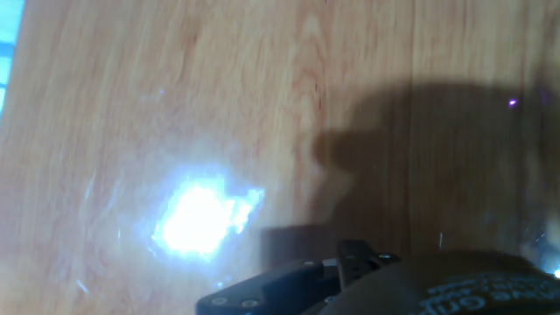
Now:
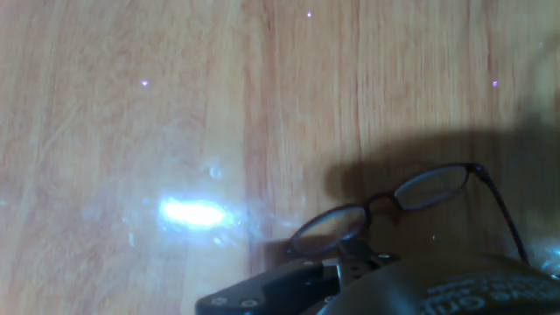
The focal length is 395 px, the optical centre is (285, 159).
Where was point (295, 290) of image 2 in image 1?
moved
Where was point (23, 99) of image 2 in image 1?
[71, 176]
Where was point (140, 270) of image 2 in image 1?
out of view
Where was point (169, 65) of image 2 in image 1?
[220, 143]
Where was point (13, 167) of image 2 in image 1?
[62, 246]
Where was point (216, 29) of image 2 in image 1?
[268, 107]
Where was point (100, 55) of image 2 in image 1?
[150, 132]
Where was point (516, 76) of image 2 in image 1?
out of view
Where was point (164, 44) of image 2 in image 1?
[216, 121]
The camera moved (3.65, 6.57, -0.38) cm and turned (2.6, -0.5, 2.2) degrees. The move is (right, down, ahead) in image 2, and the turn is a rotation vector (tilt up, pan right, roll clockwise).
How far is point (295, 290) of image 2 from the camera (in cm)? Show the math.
Same point in image 1: it moved, so can't triangulate
Depth by eye ~ 12.7 cm
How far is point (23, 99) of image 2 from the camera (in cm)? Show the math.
Same point in image 1: (71, 176)
Lens distortion: small
Without the rotation = (71, 176) rotated by (-2.6, 0.5, -2.2) degrees = (76, 202)
Shift in y = 202 - 99 = 103 px
Pixels from centre = 202 - 159 = 43 px
Depth = (focal length * move down - pixels from centre * move ahead) / shift = (395 * 6.57 - 43 * (-0.38)) / 103 = (2595.15 - (-16.34)) / 103 = 2611.49 / 103 = 25.4 cm
